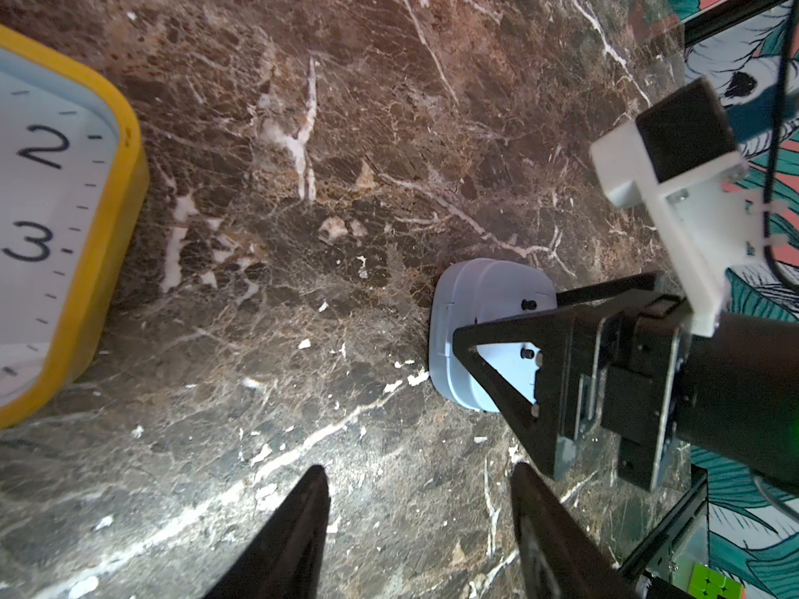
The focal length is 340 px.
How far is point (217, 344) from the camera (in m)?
0.150
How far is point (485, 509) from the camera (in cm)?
25.3
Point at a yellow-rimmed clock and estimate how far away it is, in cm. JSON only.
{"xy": [23, 232], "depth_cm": 9.5}
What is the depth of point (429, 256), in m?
0.223
